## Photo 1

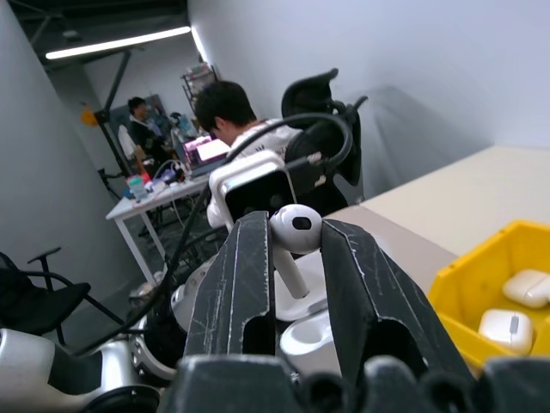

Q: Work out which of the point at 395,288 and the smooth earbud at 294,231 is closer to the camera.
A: point at 395,288
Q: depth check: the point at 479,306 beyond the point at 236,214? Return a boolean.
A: true
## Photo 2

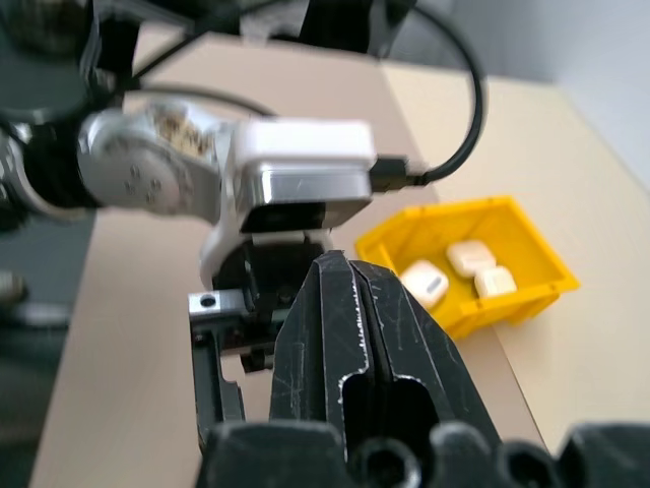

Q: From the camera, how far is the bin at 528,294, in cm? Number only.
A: 36.9
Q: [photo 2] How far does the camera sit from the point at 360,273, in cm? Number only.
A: 8.2
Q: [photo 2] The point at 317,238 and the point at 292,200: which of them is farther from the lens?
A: point at 317,238
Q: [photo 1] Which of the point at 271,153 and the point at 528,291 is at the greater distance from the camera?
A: point at 528,291
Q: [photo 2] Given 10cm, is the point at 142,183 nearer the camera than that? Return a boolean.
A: false
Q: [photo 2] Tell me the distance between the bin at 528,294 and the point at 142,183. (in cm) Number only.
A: 33.6
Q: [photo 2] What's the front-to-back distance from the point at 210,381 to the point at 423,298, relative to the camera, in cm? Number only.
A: 22.5
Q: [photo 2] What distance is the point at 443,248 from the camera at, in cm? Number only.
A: 44.9
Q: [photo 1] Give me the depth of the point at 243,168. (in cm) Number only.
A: 20.4
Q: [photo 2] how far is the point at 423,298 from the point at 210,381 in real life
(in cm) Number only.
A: 26.8
